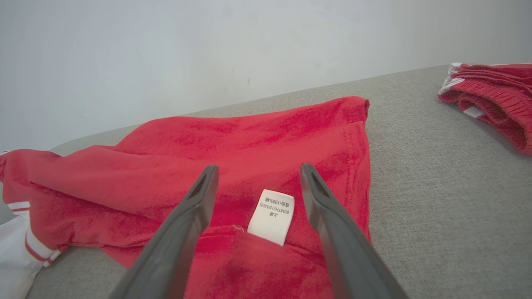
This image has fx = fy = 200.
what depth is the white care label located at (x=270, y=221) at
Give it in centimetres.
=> Approximately 13.4cm
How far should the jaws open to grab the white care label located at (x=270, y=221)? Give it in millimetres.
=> Approximately 26mm
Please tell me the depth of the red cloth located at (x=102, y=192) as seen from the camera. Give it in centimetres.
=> Approximately 17.4cm
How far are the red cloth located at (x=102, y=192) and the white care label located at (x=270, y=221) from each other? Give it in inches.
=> Approximately 6.1in
